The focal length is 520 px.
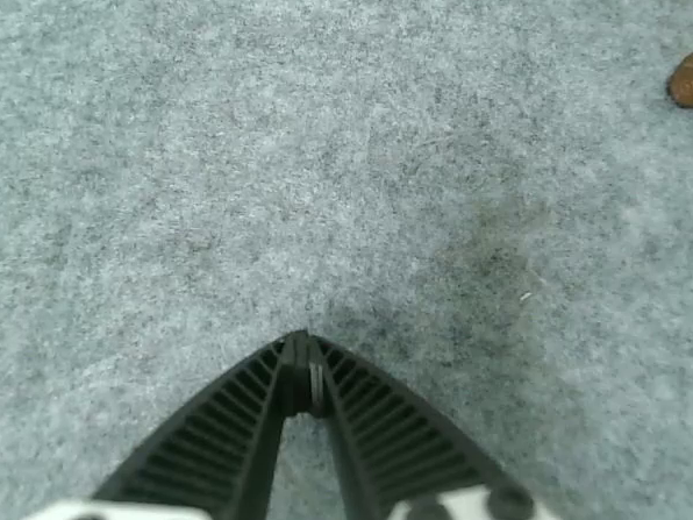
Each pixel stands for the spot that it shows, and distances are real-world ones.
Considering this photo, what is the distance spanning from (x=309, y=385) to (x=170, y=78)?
0.12 m

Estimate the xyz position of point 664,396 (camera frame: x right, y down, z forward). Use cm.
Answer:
(9.4, 4.0, 15.6)

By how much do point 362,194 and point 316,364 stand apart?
0.07 m

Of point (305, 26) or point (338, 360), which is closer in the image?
point (338, 360)

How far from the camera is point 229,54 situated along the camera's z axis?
0.602 feet

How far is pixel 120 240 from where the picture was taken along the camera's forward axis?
16.0cm

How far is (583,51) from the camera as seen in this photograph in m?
0.19

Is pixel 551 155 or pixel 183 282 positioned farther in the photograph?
pixel 551 155

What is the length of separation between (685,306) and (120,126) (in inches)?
7.45

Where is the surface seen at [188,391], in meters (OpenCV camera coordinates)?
(-0.044, 0.037, 0.148)

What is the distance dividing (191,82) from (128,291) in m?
0.07

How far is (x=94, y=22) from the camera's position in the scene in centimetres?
18.4

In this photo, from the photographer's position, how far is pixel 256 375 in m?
0.12

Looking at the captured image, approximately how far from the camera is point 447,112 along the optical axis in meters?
0.18

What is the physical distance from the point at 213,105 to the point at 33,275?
0.254 feet

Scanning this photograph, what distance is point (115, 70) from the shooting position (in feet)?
0.59

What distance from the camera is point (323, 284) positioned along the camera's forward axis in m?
0.16

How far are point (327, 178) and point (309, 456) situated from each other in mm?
85

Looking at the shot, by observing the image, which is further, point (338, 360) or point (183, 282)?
point (183, 282)

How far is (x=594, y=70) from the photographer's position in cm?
19.1

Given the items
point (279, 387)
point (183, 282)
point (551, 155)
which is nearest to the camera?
point (279, 387)

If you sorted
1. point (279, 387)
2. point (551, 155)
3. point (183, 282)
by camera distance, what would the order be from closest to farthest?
point (279, 387) < point (183, 282) < point (551, 155)

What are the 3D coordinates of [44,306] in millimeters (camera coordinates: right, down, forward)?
(-88, 14, 153)
